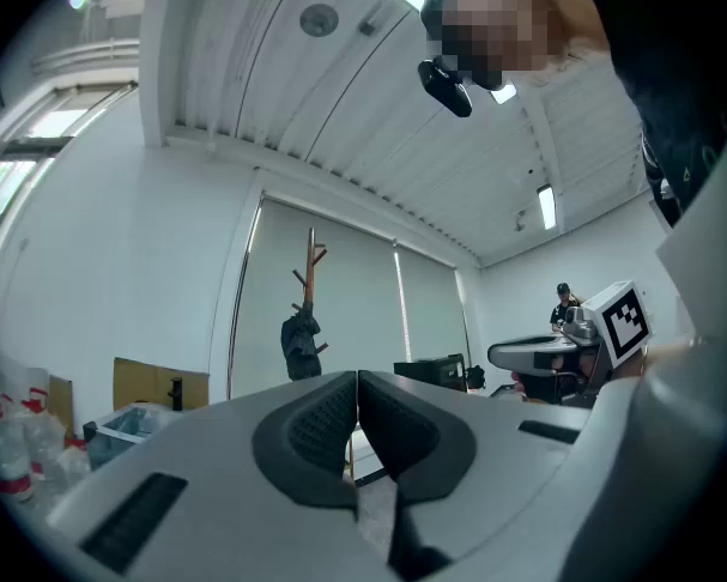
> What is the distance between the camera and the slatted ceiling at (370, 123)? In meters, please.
1.3
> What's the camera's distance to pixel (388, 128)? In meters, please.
1.4
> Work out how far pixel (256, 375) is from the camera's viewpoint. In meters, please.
1.2
